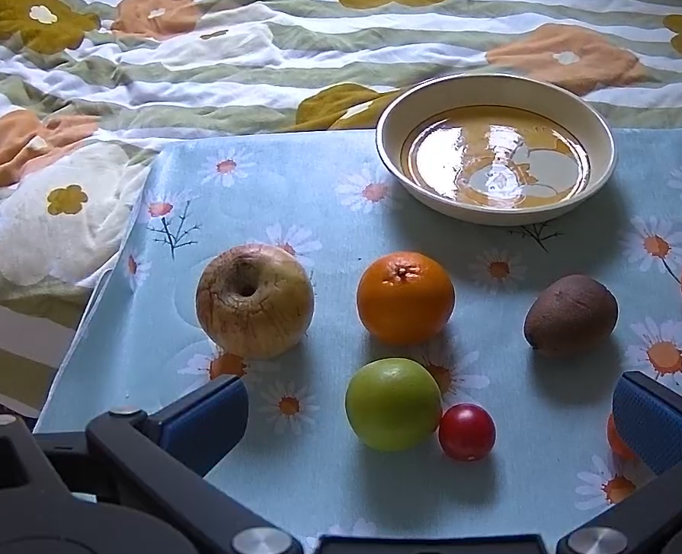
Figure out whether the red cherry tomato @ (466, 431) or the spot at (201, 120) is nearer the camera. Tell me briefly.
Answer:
The red cherry tomato @ (466, 431) is in front.
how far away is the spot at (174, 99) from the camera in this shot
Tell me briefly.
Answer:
Estimated at 977 millimetres.
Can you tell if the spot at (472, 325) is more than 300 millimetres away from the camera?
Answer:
Yep.
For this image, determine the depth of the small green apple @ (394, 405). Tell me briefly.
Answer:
I'd estimate 289 millimetres.
